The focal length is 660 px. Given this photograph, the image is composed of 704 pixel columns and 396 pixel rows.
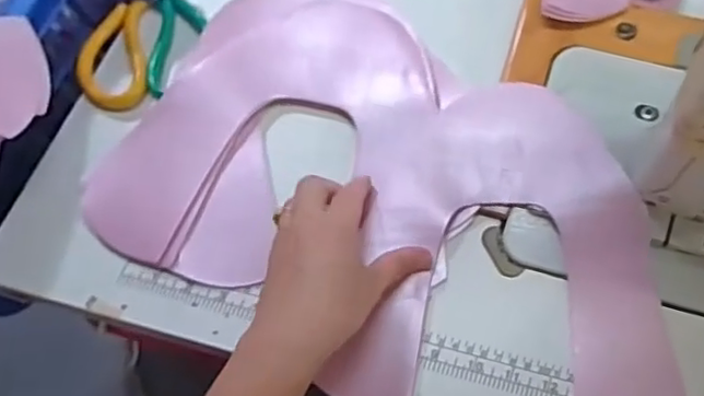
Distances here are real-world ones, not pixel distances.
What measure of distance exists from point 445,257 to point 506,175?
0.075 metres

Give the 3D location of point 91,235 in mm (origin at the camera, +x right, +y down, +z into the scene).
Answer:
(-178, 30, 521)

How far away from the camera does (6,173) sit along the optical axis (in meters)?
0.552

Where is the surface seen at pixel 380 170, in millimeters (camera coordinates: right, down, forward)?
(24, -19, 495)

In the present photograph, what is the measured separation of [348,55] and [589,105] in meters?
0.193

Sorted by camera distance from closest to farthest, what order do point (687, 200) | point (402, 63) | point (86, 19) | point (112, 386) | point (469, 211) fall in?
1. point (687, 200)
2. point (469, 211)
3. point (402, 63)
4. point (86, 19)
5. point (112, 386)

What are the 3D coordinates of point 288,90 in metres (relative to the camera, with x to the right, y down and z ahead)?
(-0.044, -0.080, 0.542)

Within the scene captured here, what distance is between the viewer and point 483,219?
18.63 inches

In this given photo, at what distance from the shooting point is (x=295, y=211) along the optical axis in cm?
45.0

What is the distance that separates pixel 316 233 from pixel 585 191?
0.613 feet

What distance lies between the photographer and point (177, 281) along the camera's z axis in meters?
0.495

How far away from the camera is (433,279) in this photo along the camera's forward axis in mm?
460

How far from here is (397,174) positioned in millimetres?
491

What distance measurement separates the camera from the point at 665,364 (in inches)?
15.82

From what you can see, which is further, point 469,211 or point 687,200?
point 469,211

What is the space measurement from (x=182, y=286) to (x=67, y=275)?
0.080 m

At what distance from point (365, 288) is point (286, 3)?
0.906 ft

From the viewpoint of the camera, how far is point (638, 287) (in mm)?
420

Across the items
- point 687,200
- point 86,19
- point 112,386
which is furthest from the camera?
point 112,386

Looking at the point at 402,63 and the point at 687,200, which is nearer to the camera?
the point at 687,200

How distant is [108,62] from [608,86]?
39.2 centimetres

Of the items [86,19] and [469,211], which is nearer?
[469,211]

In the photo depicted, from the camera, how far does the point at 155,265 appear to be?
50.1 centimetres
